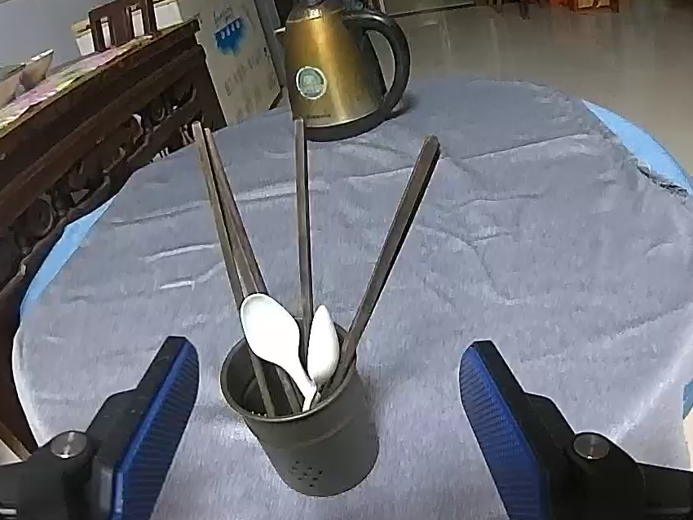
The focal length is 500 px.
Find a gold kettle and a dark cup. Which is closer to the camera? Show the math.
Gold kettle: pixel (332, 66), depth ≈ 73.8 cm
Dark cup: pixel (323, 450), depth ≈ 26.5 cm
Compare the depths: 26.5 < 73.8
Answer: dark cup
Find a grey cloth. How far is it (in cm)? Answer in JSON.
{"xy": [545, 247], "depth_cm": 45.0}
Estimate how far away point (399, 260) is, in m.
0.49
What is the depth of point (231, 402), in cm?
25.7
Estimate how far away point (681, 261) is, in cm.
37.7
